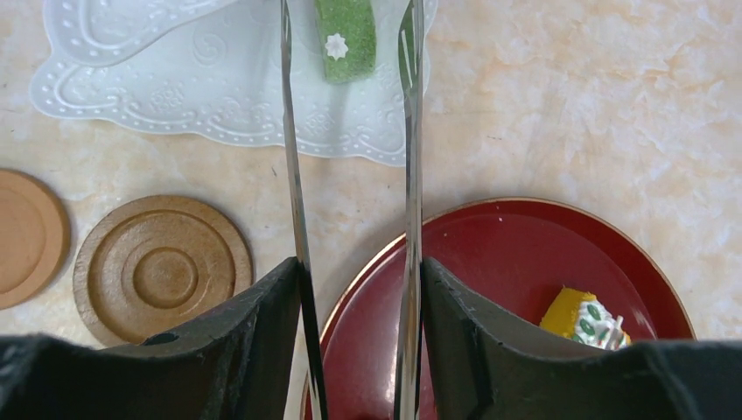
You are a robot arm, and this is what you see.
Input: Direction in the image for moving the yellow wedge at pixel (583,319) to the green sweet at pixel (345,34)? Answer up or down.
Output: Up.
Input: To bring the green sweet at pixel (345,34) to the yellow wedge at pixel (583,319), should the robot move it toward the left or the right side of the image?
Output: Right.
